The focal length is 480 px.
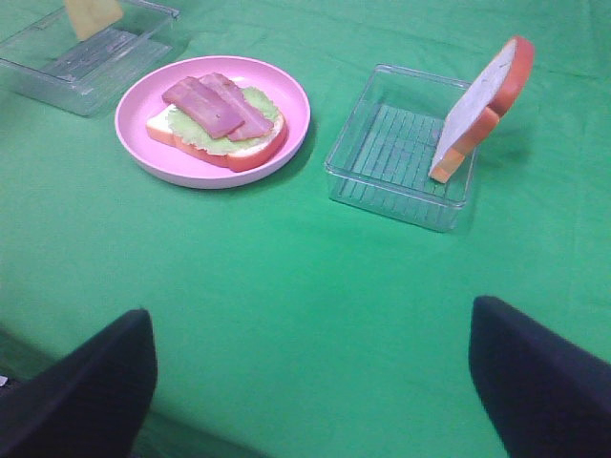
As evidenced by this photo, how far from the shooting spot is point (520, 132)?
558 millimetres

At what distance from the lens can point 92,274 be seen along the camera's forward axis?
0.41m

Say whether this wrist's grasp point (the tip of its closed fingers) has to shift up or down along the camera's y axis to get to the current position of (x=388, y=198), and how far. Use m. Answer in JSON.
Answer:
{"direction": "up", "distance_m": 0.044}

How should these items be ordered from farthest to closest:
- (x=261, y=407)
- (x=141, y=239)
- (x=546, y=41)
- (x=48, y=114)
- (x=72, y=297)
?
(x=546, y=41) > (x=48, y=114) > (x=141, y=239) > (x=72, y=297) > (x=261, y=407)

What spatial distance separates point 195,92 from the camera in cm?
52.5

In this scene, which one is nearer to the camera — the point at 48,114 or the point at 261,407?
the point at 261,407

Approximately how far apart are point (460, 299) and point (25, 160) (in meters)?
0.45

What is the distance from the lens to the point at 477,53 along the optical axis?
0.67 m

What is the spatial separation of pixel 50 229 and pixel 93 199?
0.05 metres

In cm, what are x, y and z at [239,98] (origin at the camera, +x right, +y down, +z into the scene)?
(-7.2, -12.4, 52.1)

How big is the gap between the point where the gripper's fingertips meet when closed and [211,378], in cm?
26.4

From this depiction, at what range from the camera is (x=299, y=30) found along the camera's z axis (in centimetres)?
69.5

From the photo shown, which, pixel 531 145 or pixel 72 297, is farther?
pixel 531 145

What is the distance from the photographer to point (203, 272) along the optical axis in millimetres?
417

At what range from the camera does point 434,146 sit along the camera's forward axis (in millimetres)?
535

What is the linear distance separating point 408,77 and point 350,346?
340 mm

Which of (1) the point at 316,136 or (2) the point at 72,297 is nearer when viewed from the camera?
(2) the point at 72,297

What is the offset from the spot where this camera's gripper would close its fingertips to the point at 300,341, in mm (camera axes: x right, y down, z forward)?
(-4, 71, 258)

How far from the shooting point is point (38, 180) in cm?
48.2

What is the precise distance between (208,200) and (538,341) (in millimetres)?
405

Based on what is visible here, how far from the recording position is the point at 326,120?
1.836ft

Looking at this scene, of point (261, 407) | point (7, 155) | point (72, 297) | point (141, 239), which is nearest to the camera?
point (261, 407)

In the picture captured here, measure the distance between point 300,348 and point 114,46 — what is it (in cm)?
49.5

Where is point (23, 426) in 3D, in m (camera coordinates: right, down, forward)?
(-0.041, 0.031, 0.070)

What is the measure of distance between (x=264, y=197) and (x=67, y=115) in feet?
0.85

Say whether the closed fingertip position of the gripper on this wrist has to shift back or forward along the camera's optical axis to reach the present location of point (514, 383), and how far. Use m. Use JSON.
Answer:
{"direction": "back", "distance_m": 0.021}

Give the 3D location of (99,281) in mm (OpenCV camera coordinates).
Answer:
(-175, 59, 409)
